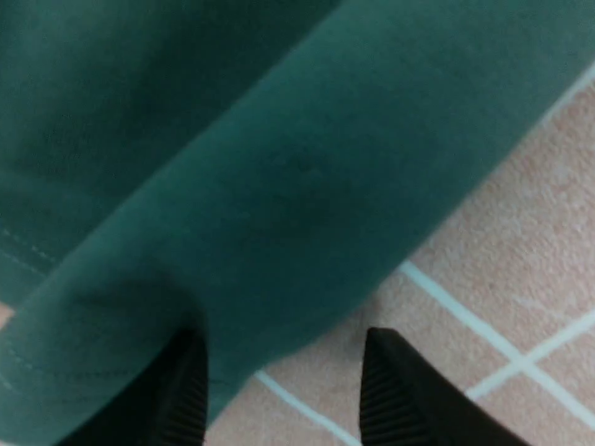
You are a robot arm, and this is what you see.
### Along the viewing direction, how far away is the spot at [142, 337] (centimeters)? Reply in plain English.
12.4 cm or so.

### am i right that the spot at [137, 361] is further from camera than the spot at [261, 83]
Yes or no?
yes

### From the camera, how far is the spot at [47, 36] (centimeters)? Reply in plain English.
9.8 cm, roughly.

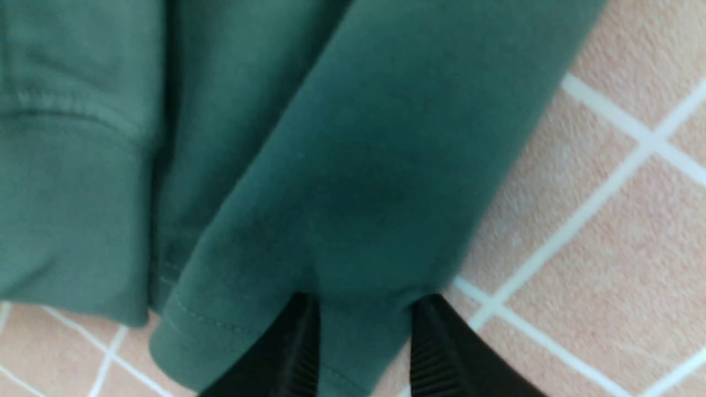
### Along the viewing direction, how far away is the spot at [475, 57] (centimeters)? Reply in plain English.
8.8 cm or so.

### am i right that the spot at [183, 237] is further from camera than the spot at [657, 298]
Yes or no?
yes

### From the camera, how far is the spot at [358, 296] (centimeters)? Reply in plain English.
11.6 cm, roughly.

